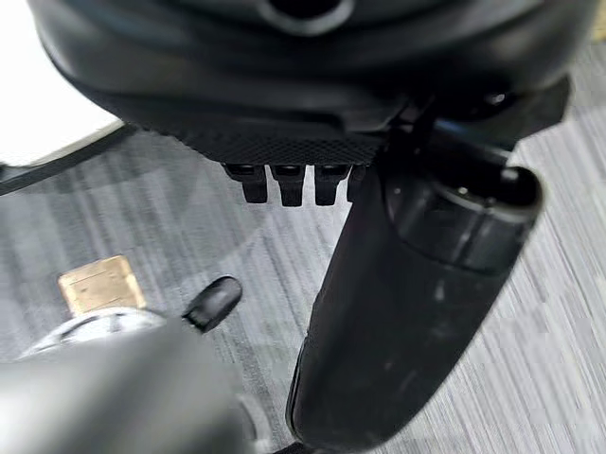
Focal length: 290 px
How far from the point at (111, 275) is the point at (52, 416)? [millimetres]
Around 571 millimetres
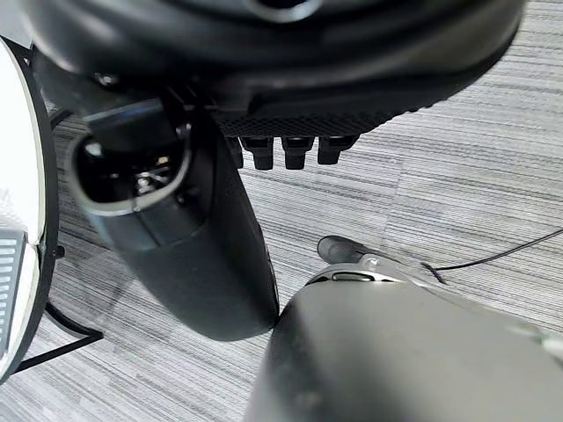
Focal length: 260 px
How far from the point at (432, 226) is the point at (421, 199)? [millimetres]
Around 62 millimetres
